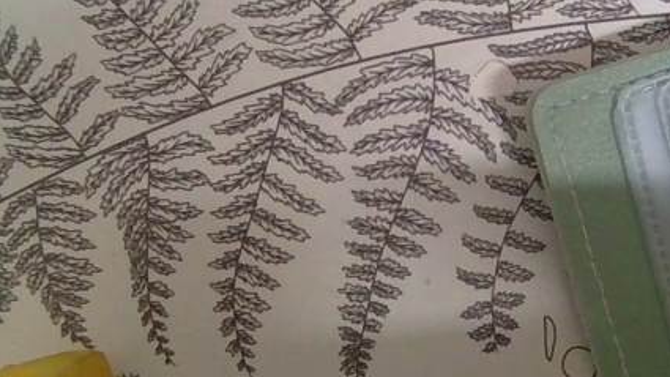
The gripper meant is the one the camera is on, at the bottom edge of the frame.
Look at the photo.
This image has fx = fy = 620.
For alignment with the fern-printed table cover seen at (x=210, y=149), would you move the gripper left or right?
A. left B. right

A

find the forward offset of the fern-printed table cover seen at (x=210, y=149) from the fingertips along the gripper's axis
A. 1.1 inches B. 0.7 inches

B

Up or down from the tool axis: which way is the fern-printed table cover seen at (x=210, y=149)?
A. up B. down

A

